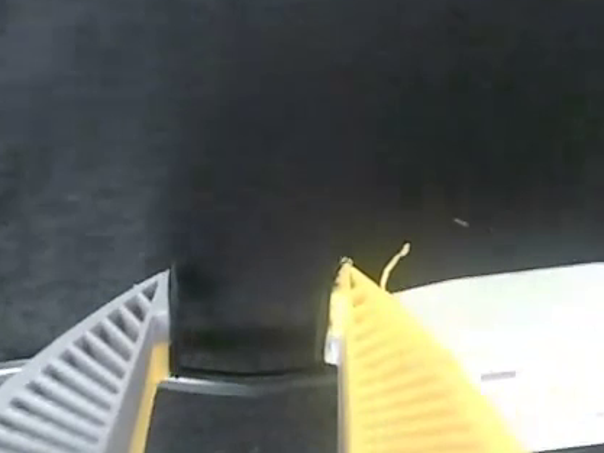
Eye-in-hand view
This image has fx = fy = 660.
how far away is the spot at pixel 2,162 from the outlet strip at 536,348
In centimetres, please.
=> About 9.3cm.
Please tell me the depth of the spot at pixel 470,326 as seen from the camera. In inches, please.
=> About 4.5in.
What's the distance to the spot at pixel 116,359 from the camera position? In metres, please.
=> About 0.099m.
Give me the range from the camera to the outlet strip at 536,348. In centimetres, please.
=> About 10.9cm.
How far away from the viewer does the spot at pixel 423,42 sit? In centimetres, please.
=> About 10.8cm.
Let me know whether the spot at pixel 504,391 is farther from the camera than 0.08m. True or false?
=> True.
